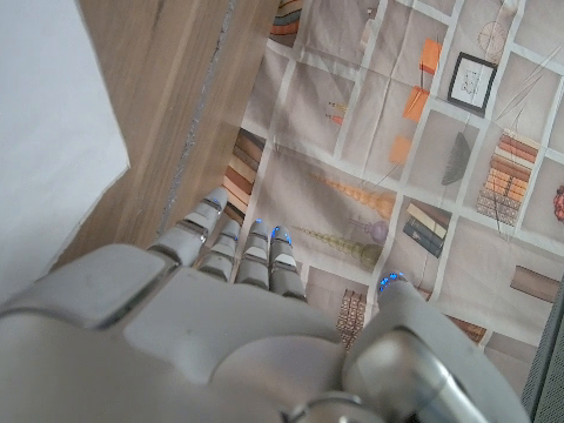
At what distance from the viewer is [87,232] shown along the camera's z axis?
0.17 m

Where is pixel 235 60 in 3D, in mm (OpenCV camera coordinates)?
(-63, -192, 373)

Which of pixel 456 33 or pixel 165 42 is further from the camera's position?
pixel 456 33

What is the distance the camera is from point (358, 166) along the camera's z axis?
1.876 ft

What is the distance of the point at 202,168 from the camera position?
370 millimetres

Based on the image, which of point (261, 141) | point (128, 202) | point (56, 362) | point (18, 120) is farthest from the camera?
point (261, 141)

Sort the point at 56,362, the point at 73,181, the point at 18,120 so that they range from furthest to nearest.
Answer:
the point at 73,181
the point at 18,120
the point at 56,362

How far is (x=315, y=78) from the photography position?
1.872 feet

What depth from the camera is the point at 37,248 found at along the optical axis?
0.13 meters

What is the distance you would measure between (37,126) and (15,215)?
37 millimetres

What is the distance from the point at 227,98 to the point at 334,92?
0.28 m

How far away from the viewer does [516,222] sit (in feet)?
1.94

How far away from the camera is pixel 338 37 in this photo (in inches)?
21.91

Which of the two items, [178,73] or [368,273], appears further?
[368,273]

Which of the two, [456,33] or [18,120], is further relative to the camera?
[456,33]

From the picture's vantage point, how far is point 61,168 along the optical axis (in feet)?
0.44

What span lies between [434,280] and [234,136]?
52.2cm

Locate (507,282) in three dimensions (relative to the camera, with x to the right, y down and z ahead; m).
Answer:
(0.524, 0.153, 0.593)

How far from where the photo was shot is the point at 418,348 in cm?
5.0

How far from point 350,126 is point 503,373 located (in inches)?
25.43

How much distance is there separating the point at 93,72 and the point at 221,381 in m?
0.15

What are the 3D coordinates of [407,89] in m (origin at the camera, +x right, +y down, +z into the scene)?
(0.270, -0.241, 0.567)

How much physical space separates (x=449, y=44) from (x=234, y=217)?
575 mm
